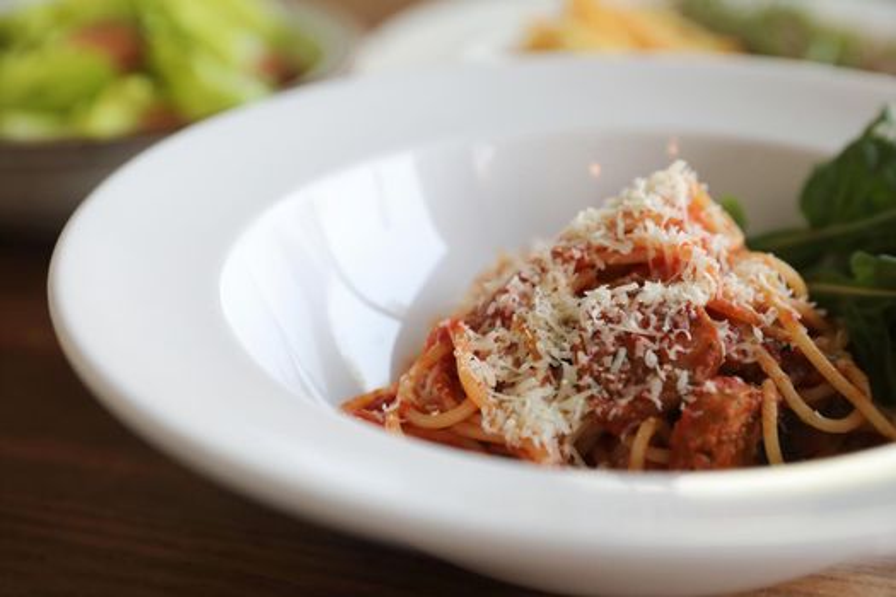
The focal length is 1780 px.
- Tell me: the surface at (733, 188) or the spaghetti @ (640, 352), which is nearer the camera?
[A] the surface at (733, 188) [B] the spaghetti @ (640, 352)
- [B]
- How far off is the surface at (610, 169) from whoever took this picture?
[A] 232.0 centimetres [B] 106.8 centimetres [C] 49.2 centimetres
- [C]
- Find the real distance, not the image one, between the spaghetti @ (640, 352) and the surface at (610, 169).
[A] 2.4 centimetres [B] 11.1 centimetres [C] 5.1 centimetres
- [B]
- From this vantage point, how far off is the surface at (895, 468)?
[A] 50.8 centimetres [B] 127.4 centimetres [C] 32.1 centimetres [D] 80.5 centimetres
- [C]
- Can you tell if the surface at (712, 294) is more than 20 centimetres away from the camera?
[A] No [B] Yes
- [B]
